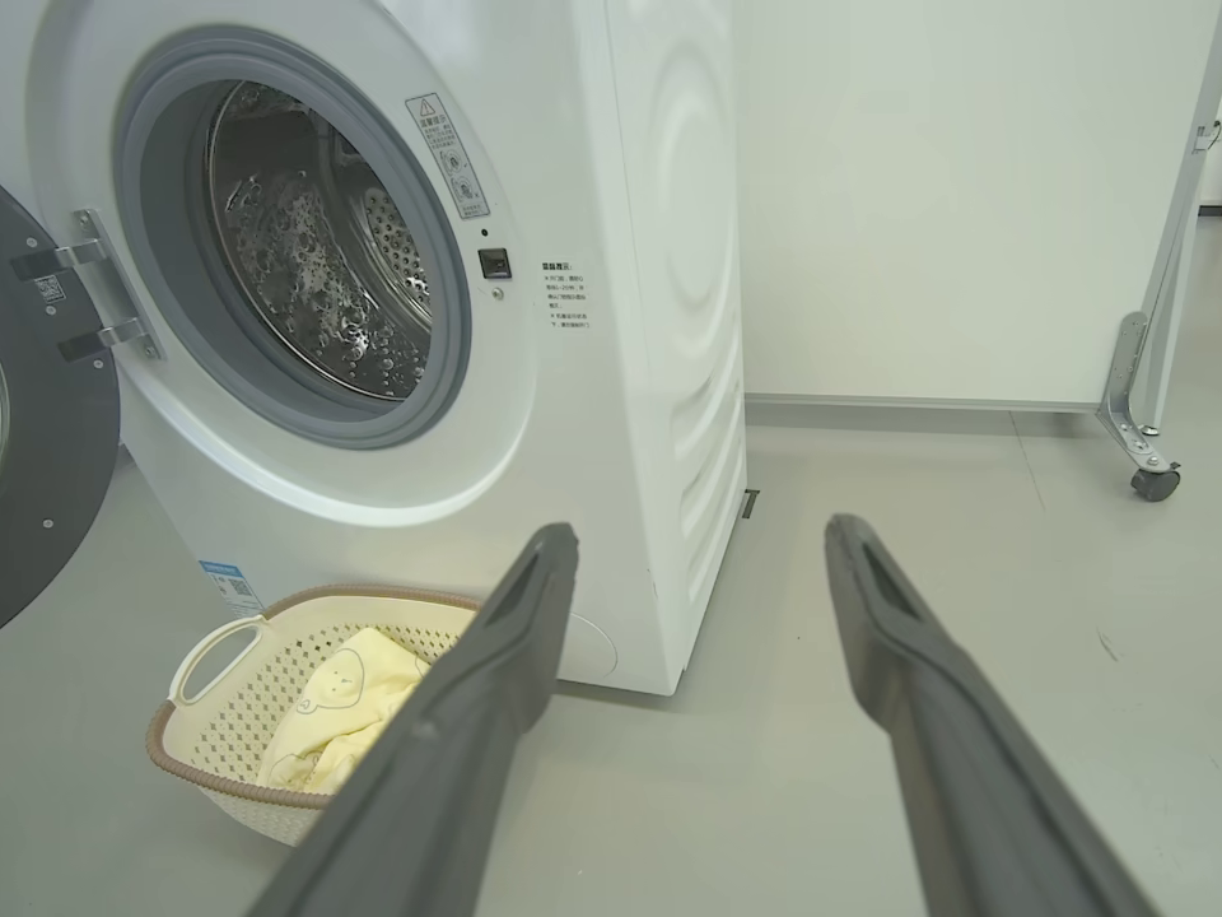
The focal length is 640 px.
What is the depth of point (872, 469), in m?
1.05
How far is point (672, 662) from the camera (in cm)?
63.6
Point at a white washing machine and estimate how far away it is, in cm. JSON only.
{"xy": [504, 170], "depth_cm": 40.3}
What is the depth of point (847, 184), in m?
0.95
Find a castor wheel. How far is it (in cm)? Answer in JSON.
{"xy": [1155, 485], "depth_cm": 90.8}
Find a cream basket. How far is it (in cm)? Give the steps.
Location: (210, 734)
Edges: (206, 795), (369, 587)
Size in the image = sqrt((369 - 206)^2 + (795 - 587)^2) = 264 px
Actual size: about 22.8 cm
Depth = focal length * actual size / size in the image = 640 * 22.8 / 264 = 55.3 cm
